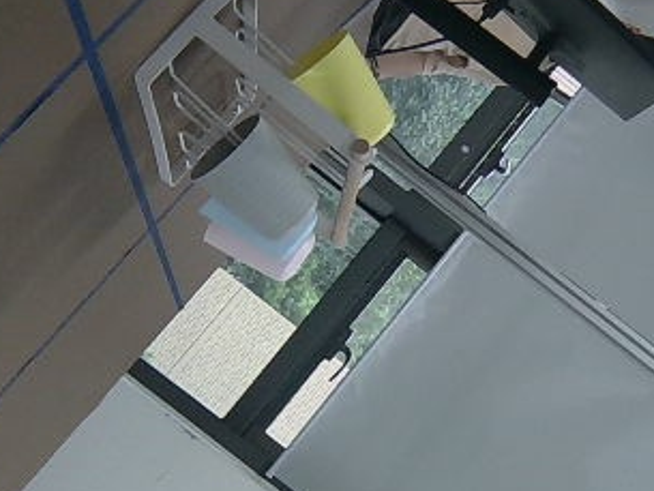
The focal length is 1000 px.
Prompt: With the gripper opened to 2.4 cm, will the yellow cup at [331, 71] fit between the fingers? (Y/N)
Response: N.

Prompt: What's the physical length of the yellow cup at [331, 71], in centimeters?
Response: 8.7 cm.

